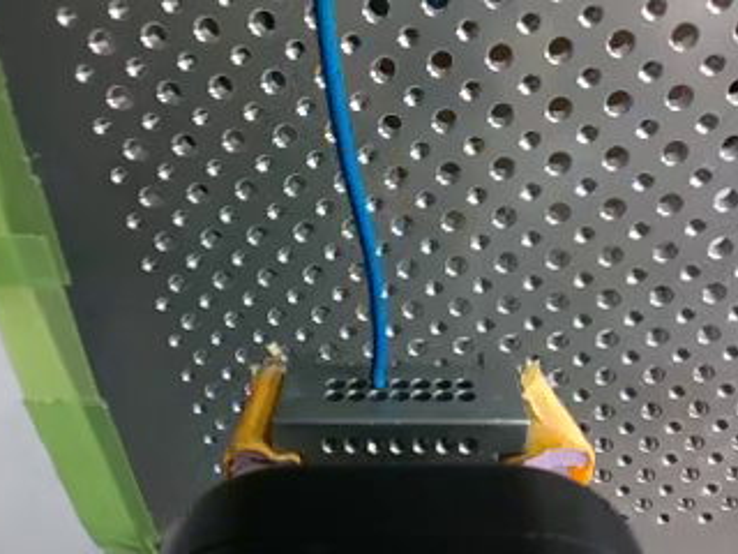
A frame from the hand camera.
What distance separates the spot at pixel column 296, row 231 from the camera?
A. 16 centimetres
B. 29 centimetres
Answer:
B. 29 centimetres
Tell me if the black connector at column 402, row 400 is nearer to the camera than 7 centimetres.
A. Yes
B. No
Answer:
B. No
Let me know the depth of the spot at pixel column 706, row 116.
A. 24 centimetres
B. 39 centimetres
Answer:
A. 24 centimetres
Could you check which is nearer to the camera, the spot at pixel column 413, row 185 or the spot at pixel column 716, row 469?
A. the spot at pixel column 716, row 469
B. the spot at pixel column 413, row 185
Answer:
B. the spot at pixel column 413, row 185
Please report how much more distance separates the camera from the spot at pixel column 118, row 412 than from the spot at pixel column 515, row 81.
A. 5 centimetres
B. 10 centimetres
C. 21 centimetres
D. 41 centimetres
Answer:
B. 10 centimetres
